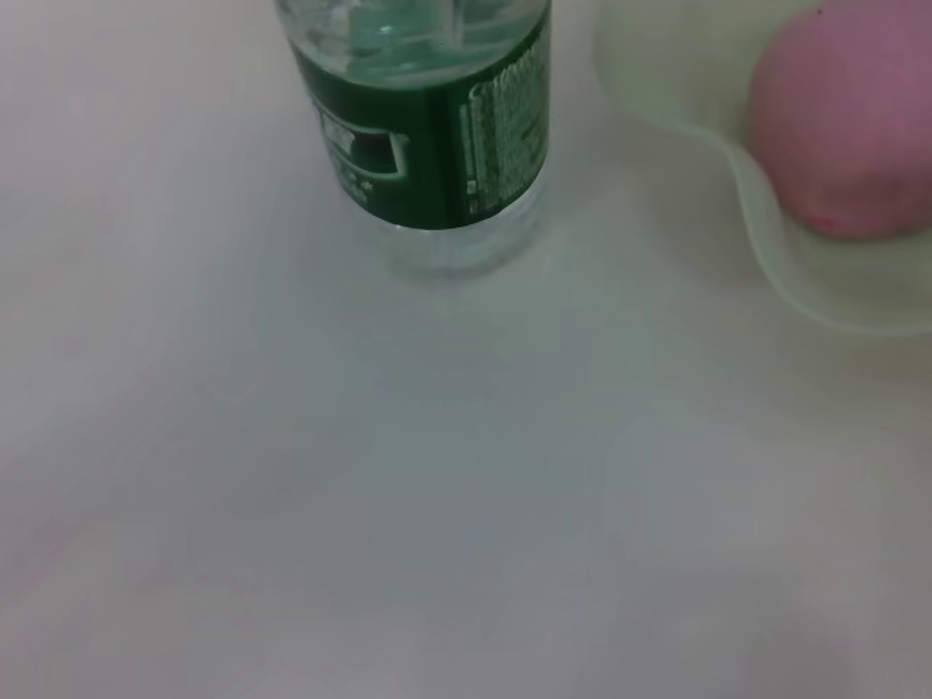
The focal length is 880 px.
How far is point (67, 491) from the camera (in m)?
0.238
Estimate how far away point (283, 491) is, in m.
0.234
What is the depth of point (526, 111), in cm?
20.6
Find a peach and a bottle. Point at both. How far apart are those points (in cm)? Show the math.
Peach: at (859, 131), depth ≈ 21.8 cm
Bottle: at (430, 131), depth ≈ 19.6 cm
Offset in the image plane ≈ 10.4 cm
Depth offset = 21.8 - 19.6 = 2.2 cm
Straight-line distance = sqrt(offset in the image plane^2 + depth offset^2) = sqrt(10.4^2 + 2.2^2) = 10.6 cm
